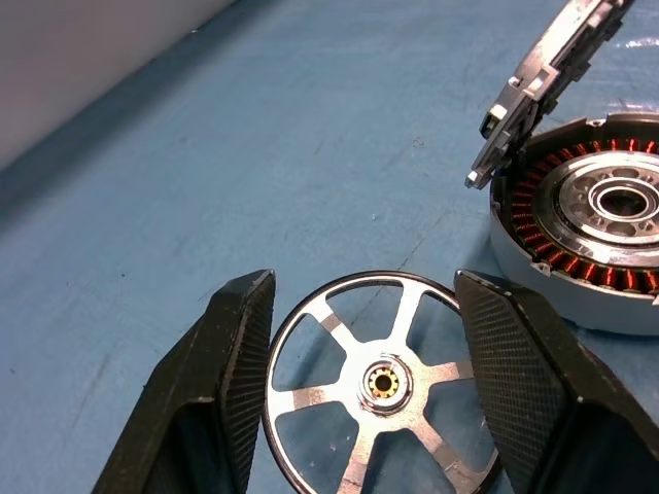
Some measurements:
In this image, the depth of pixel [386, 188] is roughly 24 cm.
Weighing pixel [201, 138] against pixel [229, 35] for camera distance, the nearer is pixel [201, 138].
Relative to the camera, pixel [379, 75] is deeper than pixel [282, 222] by 8 cm.
